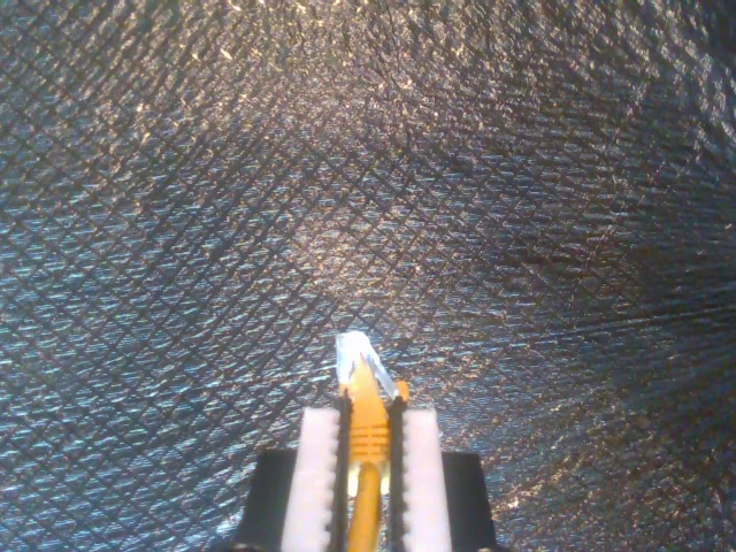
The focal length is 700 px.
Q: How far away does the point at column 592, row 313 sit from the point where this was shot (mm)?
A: From where the picture was taken, the point at column 592, row 313 is about 320 mm away.
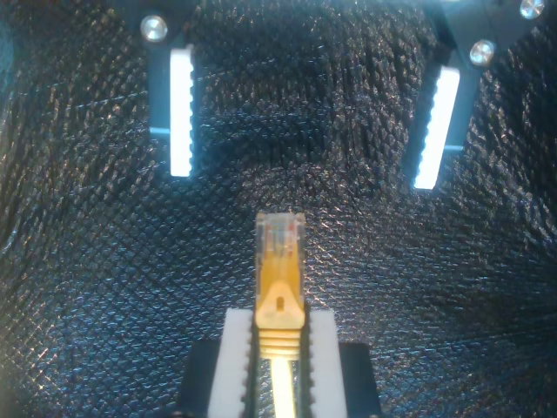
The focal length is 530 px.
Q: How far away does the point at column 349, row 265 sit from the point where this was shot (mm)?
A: From where the picture was taken, the point at column 349, row 265 is about 454 mm away.
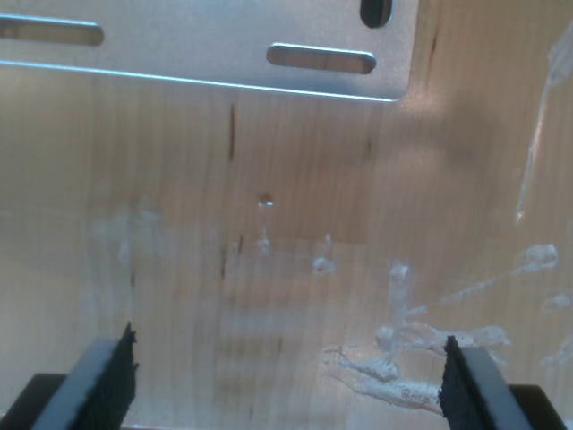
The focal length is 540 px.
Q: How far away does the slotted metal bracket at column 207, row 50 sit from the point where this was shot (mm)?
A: From where the picture was taken, the slotted metal bracket at column 207, row 50 is about 151 mm away.
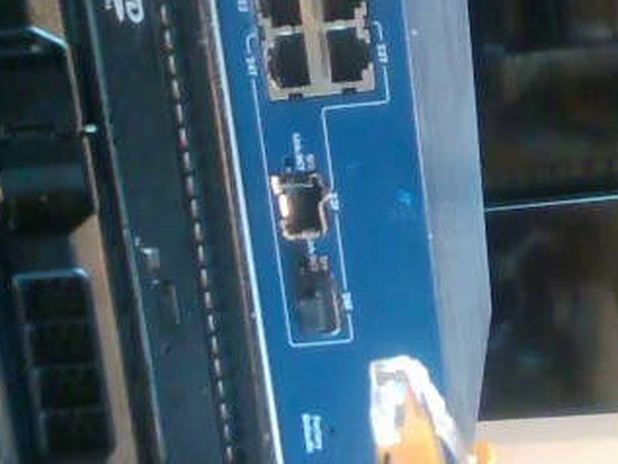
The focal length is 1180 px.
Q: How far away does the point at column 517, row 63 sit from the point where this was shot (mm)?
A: From where the picture was taken, the point at column 517, row 63 is about 2712 mm away.
